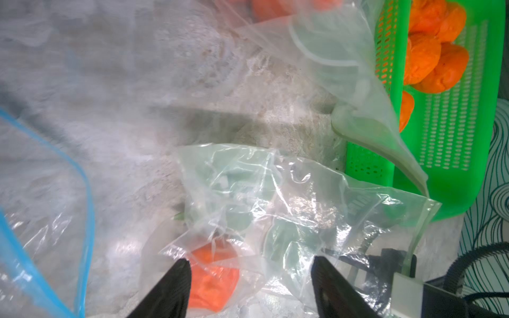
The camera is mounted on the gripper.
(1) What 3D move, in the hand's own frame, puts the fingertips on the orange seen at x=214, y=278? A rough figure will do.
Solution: Left: 0.04 metres, down: 0.11 metres, forward: 0.06 metres
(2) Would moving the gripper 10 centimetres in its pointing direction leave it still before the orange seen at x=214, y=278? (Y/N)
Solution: N
